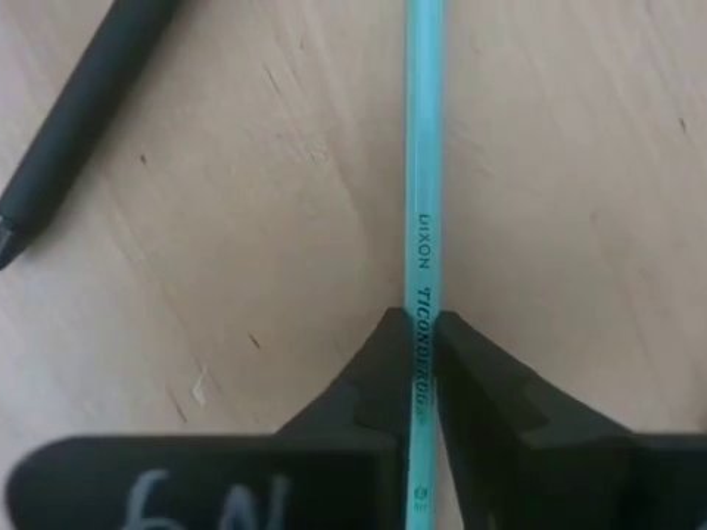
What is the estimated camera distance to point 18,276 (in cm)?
9.8

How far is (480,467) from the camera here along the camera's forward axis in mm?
76

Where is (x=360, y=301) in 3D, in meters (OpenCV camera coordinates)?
(0.001, 0.007, 0.097)

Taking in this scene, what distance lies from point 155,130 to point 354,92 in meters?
0.038

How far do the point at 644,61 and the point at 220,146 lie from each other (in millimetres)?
82

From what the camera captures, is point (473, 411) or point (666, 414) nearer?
point (473, 411)

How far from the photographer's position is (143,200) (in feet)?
0.309

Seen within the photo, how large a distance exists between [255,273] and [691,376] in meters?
0.096

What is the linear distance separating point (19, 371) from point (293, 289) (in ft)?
0.197

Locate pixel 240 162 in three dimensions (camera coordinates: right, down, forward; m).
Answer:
(-0.021, -0.019, 0.092)

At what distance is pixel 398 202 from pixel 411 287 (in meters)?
0.017

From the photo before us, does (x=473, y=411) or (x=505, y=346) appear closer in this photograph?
(x=473, y=411)

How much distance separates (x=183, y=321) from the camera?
9.9cm

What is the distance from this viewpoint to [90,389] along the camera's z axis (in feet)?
0.335

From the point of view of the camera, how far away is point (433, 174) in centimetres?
9.1

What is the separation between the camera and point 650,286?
3.78 inches

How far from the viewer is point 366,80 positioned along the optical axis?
8.9 centimetres

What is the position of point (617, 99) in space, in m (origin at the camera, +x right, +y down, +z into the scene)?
(0.051, -0.032, 0.089)

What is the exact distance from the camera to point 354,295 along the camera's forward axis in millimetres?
97
